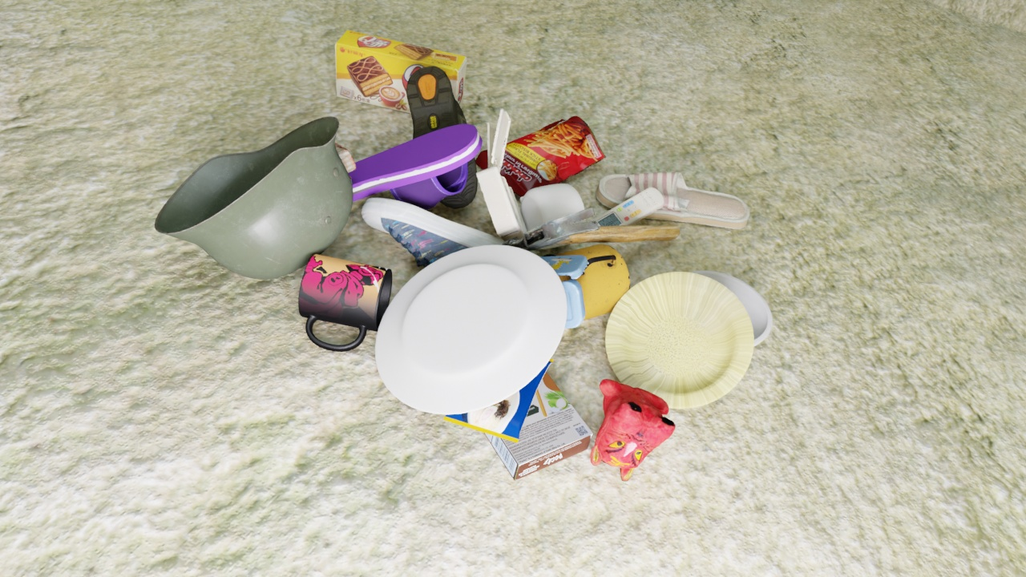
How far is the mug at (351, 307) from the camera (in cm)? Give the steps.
Edge pixels: (343, 259), (343, 351)
Physical size across the view: about 11.7 cm
Size in the image = 351 - 259 = 92 px
Focal length: about 740 px
Distance from the camera = focal length * physical size / size in the image = 740 * 11.7 / 92 = 94.1 cm
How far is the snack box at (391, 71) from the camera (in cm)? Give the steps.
Edge pixels: (335, 62), (463, 90)
Physical size across the view: about 24.0 cm
Size in the image = sqrt((463 - 335)^2 + (90 - 62)^2) = 131 px
Distance from the camera = focal length * physical size / size in the image = 740 * 24.0 / 131 = 135.6 cm
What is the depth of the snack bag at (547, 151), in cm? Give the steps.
Edge pixels: (502, 174), (594, 135)
Physical size across the view: about 17.4 cm
Size in the image = sqrt((594 - 502)^2 + (174 - 135)^2) = 100 px
Distance from the camera = focal length * physical size / size in the image = 740 * 17.4 / 100 = 128.8 cm
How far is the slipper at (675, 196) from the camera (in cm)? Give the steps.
Edge pixels: (597, 188), (748, 207)
Physical size across the view: about 25.7 cm
Size in the image = sqrt((748 - 597)^2 + (207 - 188)^2) = 152 px
Distance from the camera = focal length * physical size / size in the image = 740 * 25.7 / 152 = 125.1 cm
